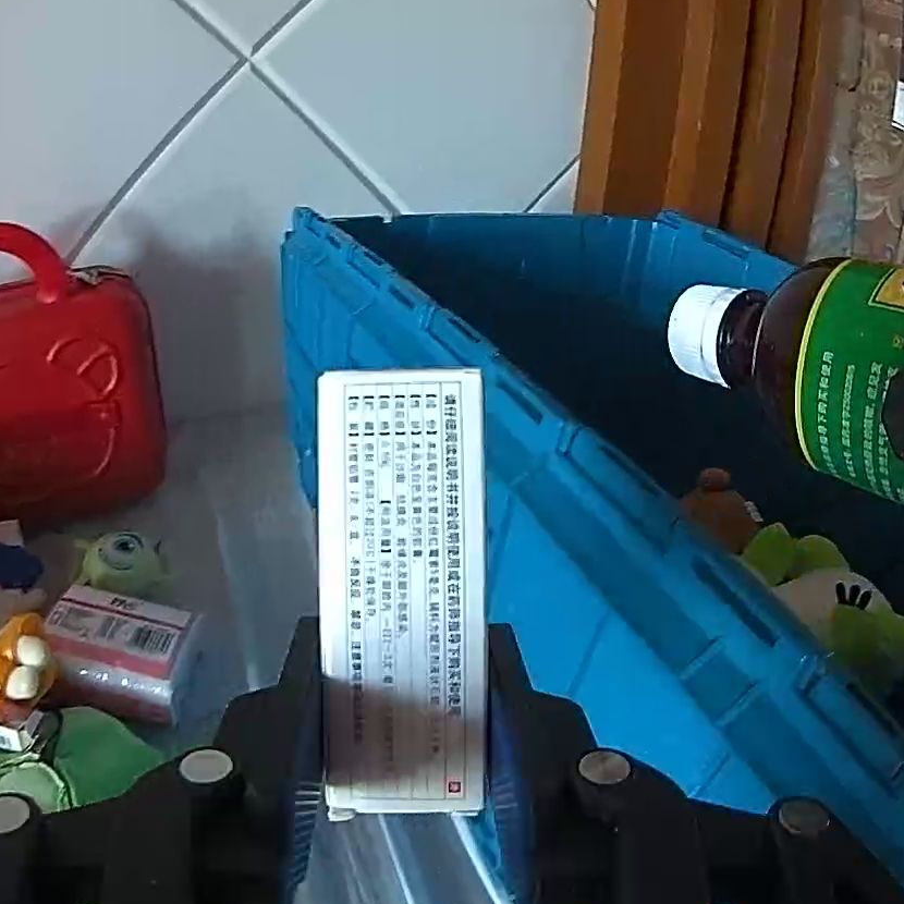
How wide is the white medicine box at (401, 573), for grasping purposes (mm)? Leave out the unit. 26
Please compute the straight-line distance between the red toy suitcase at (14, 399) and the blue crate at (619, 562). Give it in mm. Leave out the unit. 491
